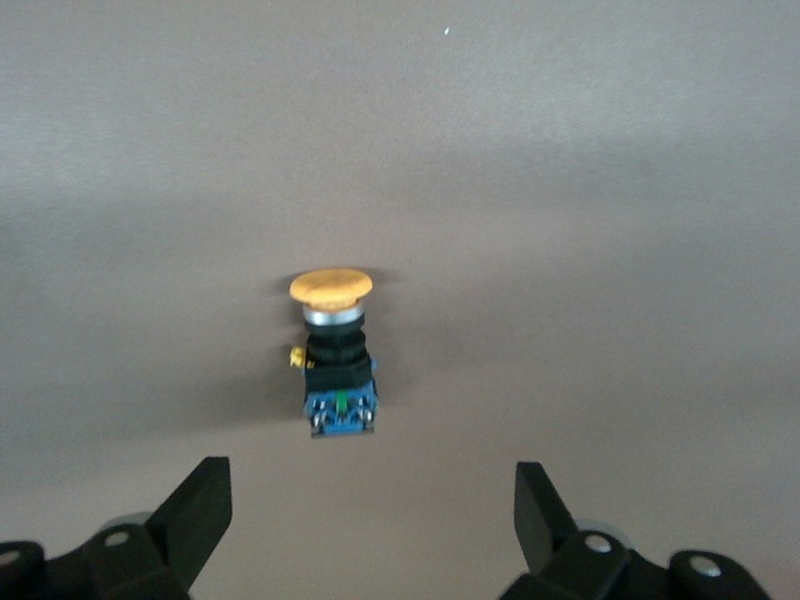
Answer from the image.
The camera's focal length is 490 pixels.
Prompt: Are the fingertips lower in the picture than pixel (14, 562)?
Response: Nope.

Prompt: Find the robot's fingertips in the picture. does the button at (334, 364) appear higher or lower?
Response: Higher.

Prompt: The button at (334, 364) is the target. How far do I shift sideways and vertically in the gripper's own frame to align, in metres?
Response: left by 0.023 and up by 0.028

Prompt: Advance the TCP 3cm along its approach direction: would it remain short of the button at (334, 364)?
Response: Yep.

